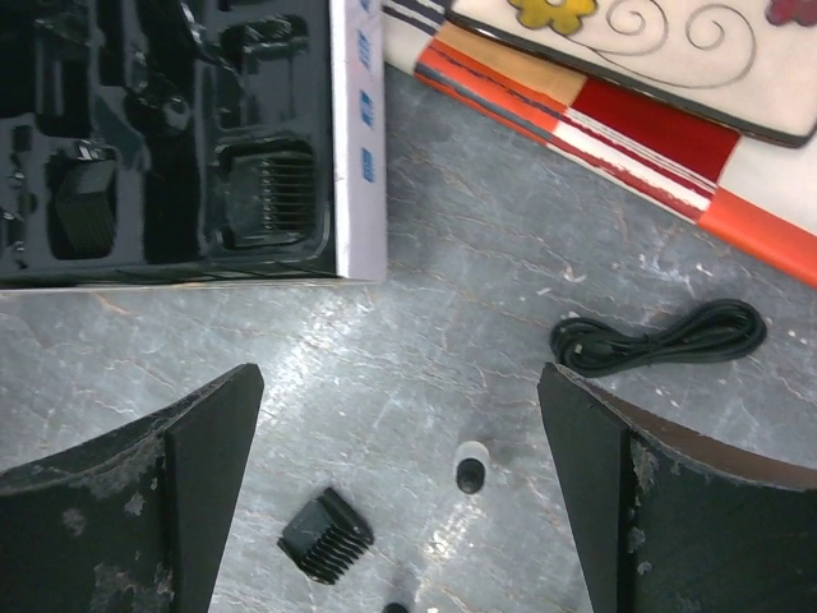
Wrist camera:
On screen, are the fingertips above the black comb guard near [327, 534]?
Yes
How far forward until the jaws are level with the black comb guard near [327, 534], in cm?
1.3 centimetres
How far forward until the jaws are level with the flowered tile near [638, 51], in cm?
20.3 centimetres
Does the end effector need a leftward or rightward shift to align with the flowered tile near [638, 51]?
Right
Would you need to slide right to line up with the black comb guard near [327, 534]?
No
